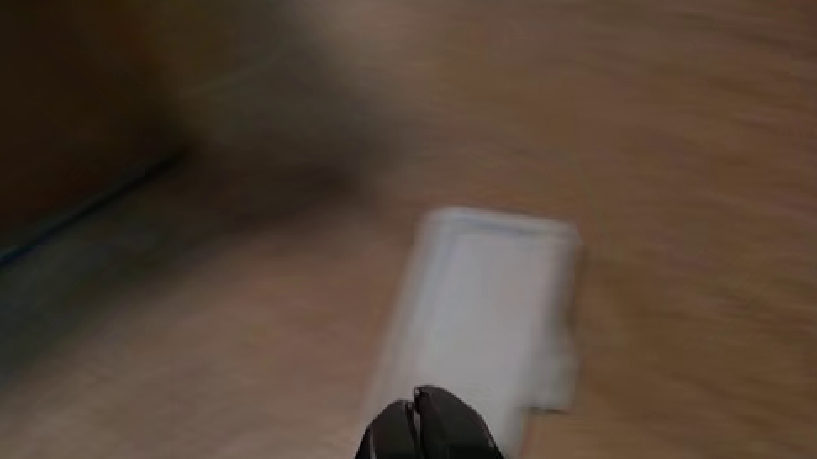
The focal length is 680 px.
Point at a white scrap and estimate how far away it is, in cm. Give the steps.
Pixel: (486, 310)
Opposite edges: (396, 303), (573, 349)
Span in pixels = √((573 - 396)² + (349 - 303)²) = 183 px
Real span ≈ 3.2 cm
Depth = focal length · real span / span in pixels = 680 · 3.2 / 183 = 11.9 cm
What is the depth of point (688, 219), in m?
0.120
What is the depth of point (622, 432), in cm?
10.6
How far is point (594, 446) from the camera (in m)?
0.106
